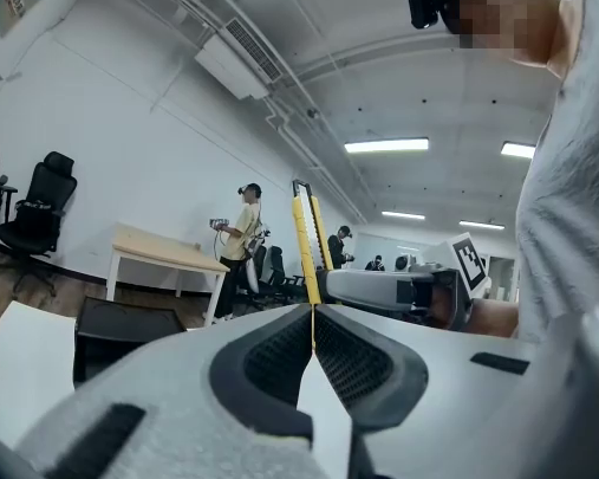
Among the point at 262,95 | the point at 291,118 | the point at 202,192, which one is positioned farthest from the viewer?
the point at 291,118

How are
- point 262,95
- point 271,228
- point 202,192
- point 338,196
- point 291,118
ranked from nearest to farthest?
point 262,95 → point 202,192 → point 291,118 → point 271,228 → point 338,196

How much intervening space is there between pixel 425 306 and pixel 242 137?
2.96 metres

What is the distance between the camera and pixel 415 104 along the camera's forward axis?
187.1cm

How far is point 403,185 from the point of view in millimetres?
4290

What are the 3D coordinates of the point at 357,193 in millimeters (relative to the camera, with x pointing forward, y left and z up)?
(5114, -1755, 1381)

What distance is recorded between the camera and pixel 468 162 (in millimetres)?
2472

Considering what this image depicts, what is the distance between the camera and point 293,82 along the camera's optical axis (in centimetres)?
204.4

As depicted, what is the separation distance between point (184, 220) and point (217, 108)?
1593mm

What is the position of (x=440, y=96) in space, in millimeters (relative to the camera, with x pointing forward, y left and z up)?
(1548, -1917, 1904)

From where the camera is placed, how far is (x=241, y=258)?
2132 mm

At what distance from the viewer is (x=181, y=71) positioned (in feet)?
4.61

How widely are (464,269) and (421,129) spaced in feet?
11.22

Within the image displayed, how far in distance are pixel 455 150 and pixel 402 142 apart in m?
1.72

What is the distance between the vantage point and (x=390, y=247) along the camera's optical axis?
5.28 m

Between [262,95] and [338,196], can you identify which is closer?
[262,95]

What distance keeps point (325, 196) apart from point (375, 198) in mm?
2050

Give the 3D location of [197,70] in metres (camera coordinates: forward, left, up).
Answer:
(1.546, 1.376, 2.124)

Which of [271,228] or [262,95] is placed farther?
[271,228]

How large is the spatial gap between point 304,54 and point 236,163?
1.78 metres

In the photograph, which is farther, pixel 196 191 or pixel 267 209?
pixel 267 209

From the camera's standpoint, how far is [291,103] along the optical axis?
7.298 ft

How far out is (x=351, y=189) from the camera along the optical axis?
189.88 inches
